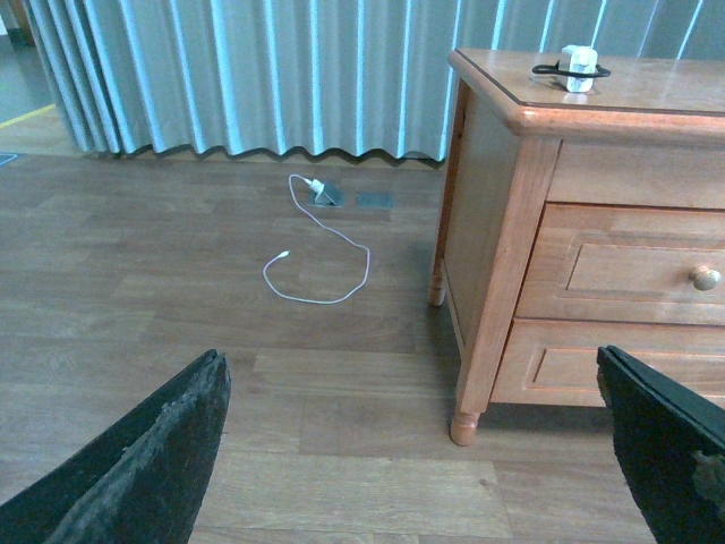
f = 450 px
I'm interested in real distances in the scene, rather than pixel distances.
- d(the point at [287, 291], the point at [576, 146]): 72.7 cm
- distance from camera to the point at [338, 281]: 106.5 cm
- nearest to cam (the point at [287, 291]|the point at [167, 452]): The point at [167, 452]
- farthest of the point at [576, 146] and the point at [216, 181]: The point at [216, 181]
- which farther the point at [540, 341] or the point at [619, 424]: The point at [540, 341]
- the point at [540, 341] distance from the point at [338, 281]: 58.5 cm
- Euclidean the point at [216, 181]–the point at [619, 424]: 161.6 cm
